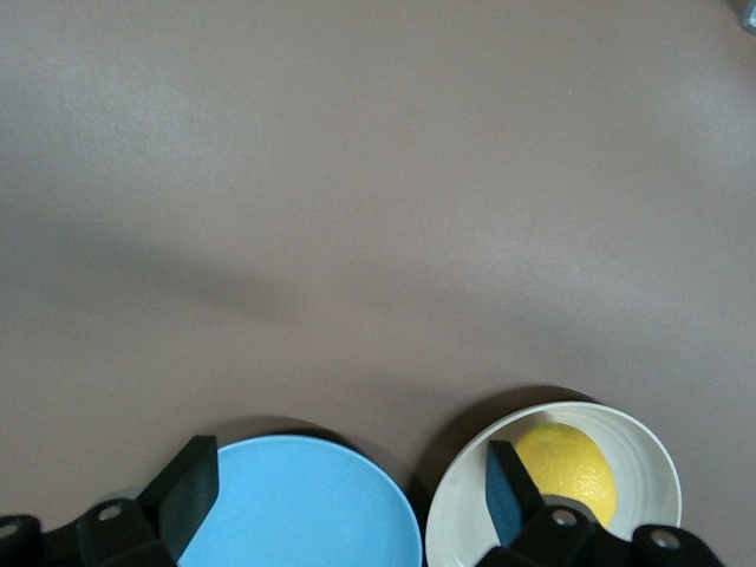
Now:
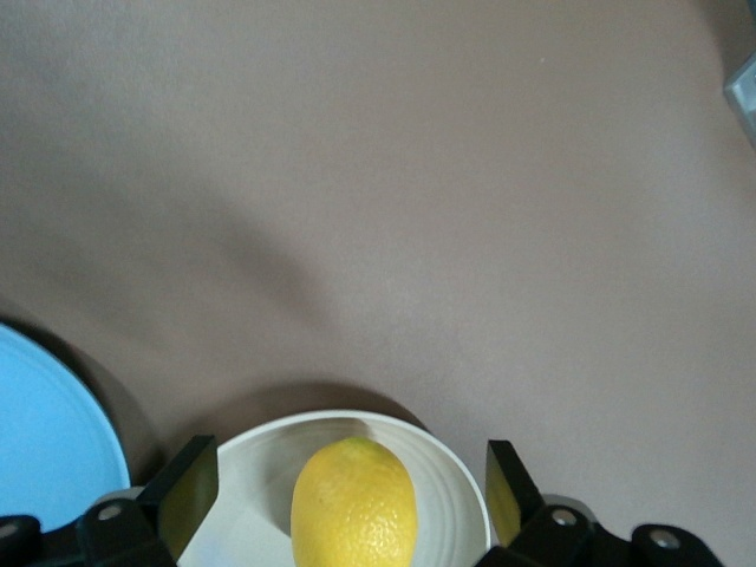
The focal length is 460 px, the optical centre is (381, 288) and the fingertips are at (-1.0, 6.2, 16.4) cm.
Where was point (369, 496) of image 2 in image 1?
[569, 463]
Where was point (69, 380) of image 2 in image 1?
[342, 451]
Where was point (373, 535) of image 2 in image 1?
[583, 488]
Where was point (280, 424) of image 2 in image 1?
[486, 435]
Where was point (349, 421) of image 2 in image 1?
[532, 415]
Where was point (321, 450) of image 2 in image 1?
[521, 442]
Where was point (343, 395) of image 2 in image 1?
[521, 397]
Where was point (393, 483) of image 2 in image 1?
[583, 449]
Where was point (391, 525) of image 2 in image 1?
[593, 477]
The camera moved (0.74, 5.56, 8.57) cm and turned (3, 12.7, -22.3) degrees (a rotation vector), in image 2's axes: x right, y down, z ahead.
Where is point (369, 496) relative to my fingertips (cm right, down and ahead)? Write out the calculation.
Match in image 1: (569, 463)
Lens distortion: small, but the parallax is too slight for a reliable depth
Estimated depth ≈ 20.4 cm
Right of the camera = (x - centre x) * depth / focal length = (369 - 381) * 20.4 / 460 = -0.5 cm
Down from the camera = (y - centre y) * depth / focal length = (496 - 288) * 20.4 / 460 = 9.2 cm
From the fingertips = (right, down, depth) - fingertips = (-0.5, 9.2, 20.4) - (-1.0, 6.2, 16.4) = (0.5, 3.0, 4.0) cm
Between the fingers? no
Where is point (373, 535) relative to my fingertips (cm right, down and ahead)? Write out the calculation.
Match in image 1: (583, 488)
Lens distortion: small, but the parallax is too slight for a reliable depth
Estimated depth ≈ 20.0 cm
Right of the camera ≈ -0.3 cm
Down from the camera ≈ 10.9 cm
From the fingertips = (right, down, depth) - fingertips = (-0.3, 10.9, 20.0) - (-1.0, 6.2, 16.4) = (0.7, 4.7, 3.6) cm
Between the fingers? no
